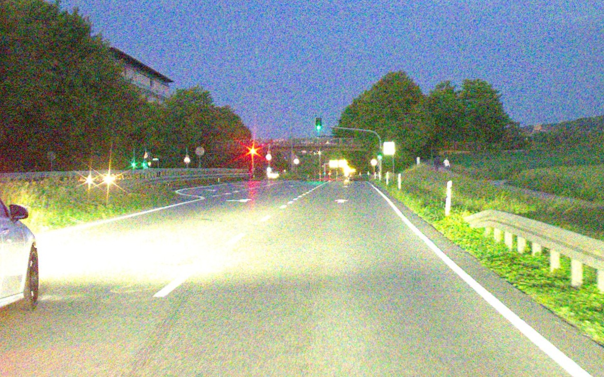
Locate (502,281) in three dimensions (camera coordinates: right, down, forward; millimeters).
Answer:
(2495, 1155, 21197)

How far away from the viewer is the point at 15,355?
12967 mm

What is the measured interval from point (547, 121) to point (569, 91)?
1.24 ft

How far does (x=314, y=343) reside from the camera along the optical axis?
14.0 m

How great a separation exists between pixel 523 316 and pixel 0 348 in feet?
18.1

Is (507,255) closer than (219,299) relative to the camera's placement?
No

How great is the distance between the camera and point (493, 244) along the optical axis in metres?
30.3

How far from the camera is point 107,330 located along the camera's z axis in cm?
1495

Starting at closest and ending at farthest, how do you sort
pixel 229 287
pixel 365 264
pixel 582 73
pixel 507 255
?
pixel 582 73 → pixel 229 287 → pixel 365 264 → pixel 507 255

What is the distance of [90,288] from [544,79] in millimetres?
6828

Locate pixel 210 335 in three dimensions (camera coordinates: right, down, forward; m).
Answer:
(-0.79, 1.25, 14.62)

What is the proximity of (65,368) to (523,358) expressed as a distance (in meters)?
3.47

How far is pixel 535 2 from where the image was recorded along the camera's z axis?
578 inches

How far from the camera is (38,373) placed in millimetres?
12125

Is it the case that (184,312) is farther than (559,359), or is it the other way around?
(184,312)

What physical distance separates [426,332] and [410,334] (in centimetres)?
22

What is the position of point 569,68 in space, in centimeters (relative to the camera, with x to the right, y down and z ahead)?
(233, -104, 1475)

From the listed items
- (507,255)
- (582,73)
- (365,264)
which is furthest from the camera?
(507,255)

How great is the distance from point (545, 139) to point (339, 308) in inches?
136

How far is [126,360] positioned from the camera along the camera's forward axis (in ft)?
41.9

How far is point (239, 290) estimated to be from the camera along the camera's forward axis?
19561 mm

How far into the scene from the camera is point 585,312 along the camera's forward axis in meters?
17.2
